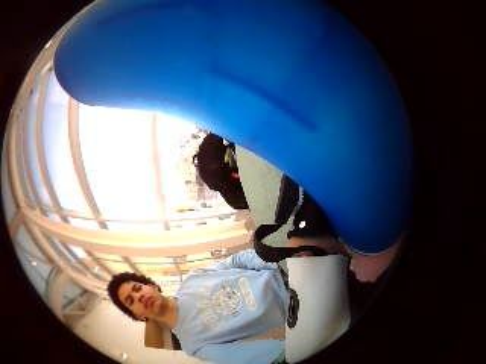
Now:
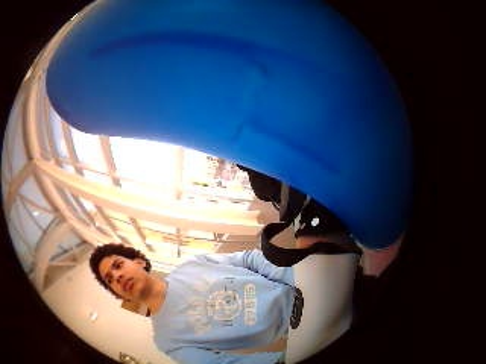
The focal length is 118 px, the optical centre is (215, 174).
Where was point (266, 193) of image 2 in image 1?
[240, 203]
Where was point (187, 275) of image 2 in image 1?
[191, 287]
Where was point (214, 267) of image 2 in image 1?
[211, 274]
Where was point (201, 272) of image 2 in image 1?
[202, 281]
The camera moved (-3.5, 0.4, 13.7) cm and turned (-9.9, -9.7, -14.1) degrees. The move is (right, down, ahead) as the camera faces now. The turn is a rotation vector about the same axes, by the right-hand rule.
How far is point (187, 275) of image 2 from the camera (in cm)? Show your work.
Match in image 1: (191, 287)
Lens distortion: too large to triangulate
Estimated depth ~ 39.0 cm
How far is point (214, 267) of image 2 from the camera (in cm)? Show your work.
Match in image 1: (211, 274)
Lens distortion: too large to triangulate
Estimated depth ~ 42.6 cm
